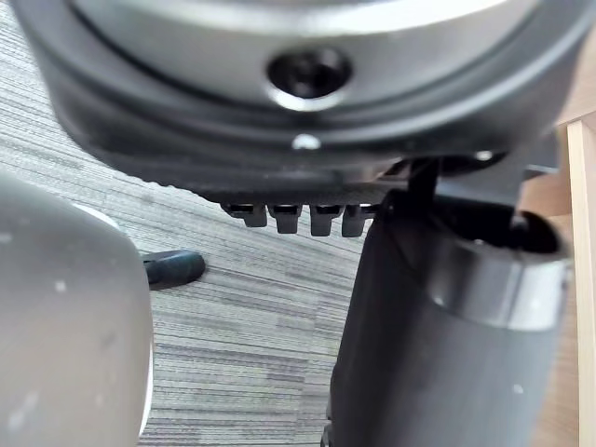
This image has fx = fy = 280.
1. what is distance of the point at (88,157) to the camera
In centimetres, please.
Relative to the camera, the point at (88,157) sits at a depth of 46.1 cm.
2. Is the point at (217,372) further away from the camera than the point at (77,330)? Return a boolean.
True
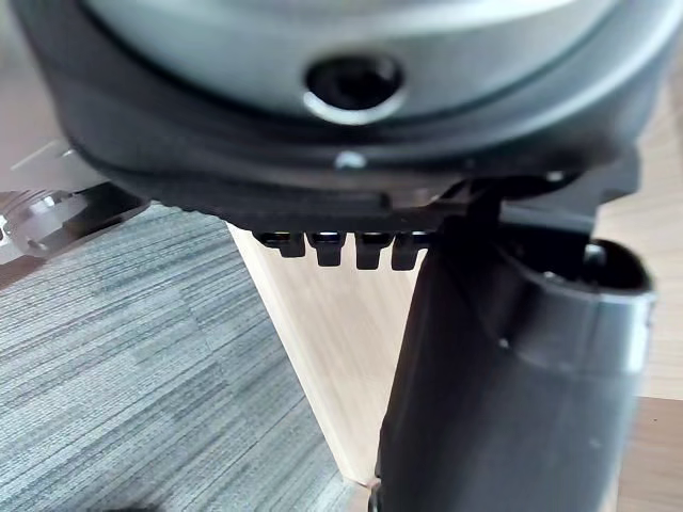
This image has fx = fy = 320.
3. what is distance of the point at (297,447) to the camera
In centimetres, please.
Relative to the camera, the point at (297,447) sits at a depth of 61.9 cm.
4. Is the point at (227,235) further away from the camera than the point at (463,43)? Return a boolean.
True
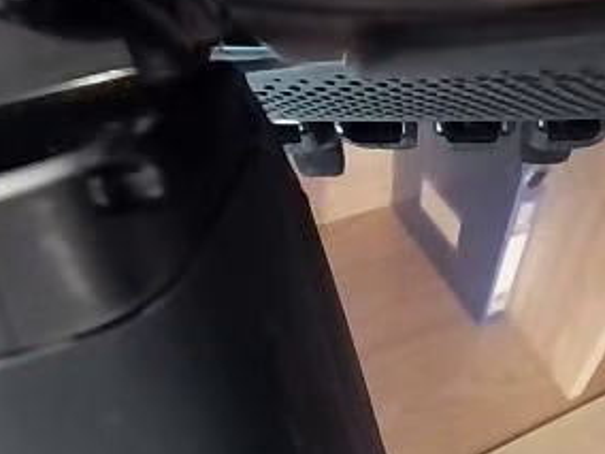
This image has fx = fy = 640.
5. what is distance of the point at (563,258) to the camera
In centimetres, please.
Relative to the camera, the point at (563,258) sits at a depth of 57.6 cm.
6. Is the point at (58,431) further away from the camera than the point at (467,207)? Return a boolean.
False
